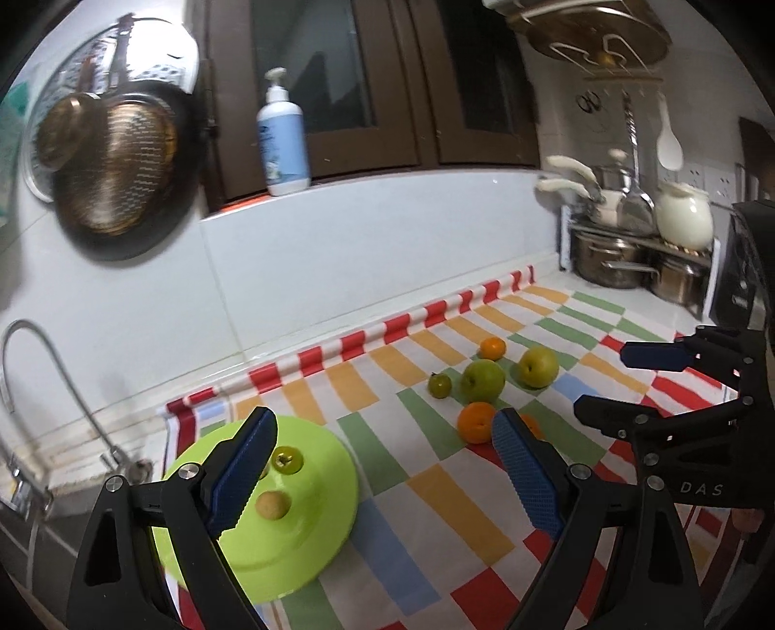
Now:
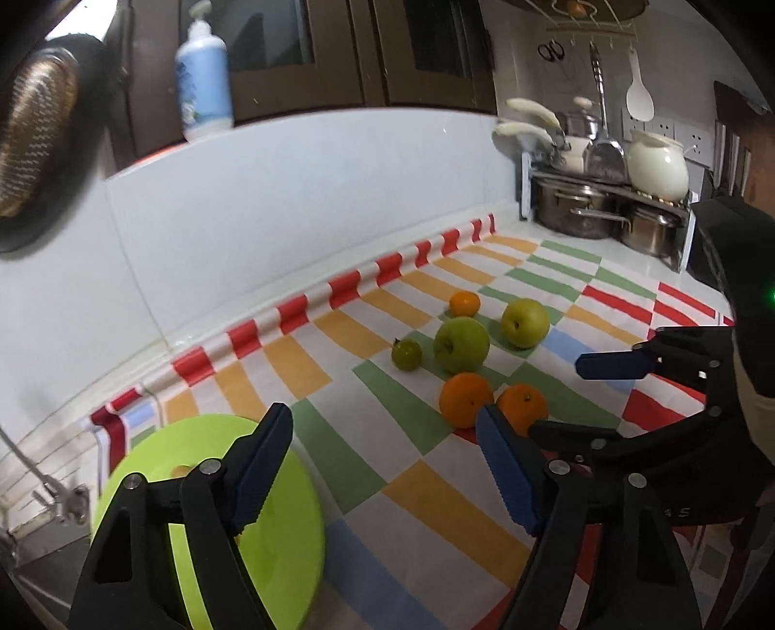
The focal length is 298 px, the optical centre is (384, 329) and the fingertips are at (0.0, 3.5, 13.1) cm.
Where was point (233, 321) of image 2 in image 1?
[303, 345]
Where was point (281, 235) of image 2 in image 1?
[348, 280]
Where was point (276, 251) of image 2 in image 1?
[343, 292]
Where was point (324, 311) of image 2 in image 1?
[378, 345]
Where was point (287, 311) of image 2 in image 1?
[348, 342]
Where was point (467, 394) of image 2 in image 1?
[478, 418]
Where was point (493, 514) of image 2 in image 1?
[484, 507]
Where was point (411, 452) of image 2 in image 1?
[432, 457]
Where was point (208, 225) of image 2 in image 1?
[288, 266]
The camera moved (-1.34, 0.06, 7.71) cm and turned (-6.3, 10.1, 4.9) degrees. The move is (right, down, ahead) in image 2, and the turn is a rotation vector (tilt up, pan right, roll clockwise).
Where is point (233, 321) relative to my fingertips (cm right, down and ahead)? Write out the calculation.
Match in image 1: (303, 345)
Lens distortion: too large to triangulate
Depth: about 30.9 cm
Right of the camera: about -17.2 cm
Down from the camera: about -0.9 cm
Offset = (right, down, depth) - fingertips = (-17.2, -0.9, 30.9) - (0.0, 3.5, 13.1) = (-17.2, -4.4, 17.8) cm
If I closed now, would that point be between the fingertips? no
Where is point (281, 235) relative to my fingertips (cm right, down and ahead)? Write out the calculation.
Match in image 1: (348, 280)
Lens distortion: too large to triangulate
Depth: about 32.0 cm
Right of the camera: about -11.9 cm
Down from the camera: about -10.9 cm
Offset = (right, down, depth) - fingertips = (-11.9, -10.9, 32.0) - (0.0, 3.5, 13.1) = (-11.9, -14.4, 18.9) cm
If I closed now, would that point be between the fingertips? no
